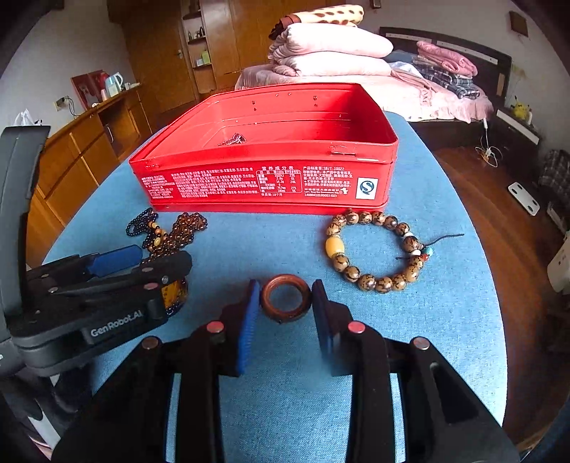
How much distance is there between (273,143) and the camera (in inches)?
5.49

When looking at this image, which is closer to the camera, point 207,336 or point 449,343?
point 207,336

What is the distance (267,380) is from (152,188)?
0.20 meters

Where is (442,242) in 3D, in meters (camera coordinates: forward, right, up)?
(0.149, 0.132, -0.008)

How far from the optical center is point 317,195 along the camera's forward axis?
16.8 centimetres

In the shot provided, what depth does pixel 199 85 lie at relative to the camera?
2.69 m

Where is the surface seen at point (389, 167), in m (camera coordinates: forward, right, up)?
(0.139, 0.074, 0.047)

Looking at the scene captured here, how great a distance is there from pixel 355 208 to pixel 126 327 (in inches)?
6.78

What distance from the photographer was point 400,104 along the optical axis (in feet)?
2.86

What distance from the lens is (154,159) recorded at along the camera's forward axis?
16.2 cm

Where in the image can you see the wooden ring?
(285, 297)

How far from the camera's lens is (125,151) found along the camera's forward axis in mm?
1158

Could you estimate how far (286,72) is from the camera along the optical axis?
0.95 metres

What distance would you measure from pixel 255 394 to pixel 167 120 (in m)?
3.39

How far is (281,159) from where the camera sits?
0.15 m

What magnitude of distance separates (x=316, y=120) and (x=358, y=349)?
343 millimetres

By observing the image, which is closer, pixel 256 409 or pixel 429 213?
pixel 256 409

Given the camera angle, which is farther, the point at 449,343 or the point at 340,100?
the point at 340,100

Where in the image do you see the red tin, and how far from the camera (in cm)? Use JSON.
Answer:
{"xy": [271, 150], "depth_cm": 14.4}
